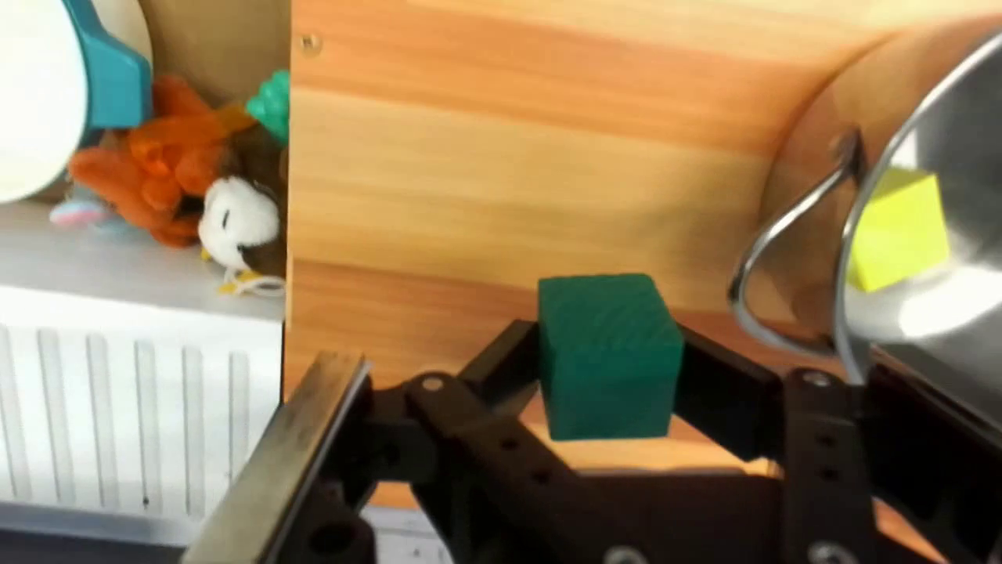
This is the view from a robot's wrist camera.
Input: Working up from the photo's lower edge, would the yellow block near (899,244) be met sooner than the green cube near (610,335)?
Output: no
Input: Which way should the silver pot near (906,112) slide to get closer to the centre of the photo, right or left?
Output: left
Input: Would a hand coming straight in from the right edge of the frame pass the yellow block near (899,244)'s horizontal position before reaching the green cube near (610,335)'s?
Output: yes
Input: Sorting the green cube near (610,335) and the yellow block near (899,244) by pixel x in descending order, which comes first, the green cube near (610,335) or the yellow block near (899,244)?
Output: the yellow block
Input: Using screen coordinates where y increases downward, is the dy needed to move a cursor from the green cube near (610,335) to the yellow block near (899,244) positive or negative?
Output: negative
